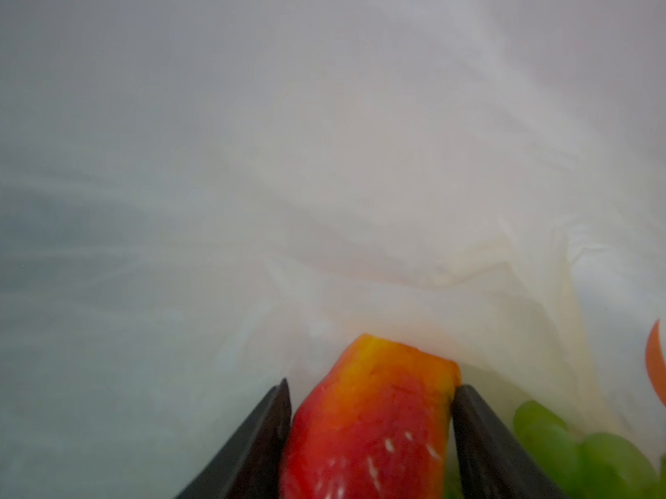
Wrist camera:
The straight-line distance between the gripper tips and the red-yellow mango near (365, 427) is 0.9 inches.
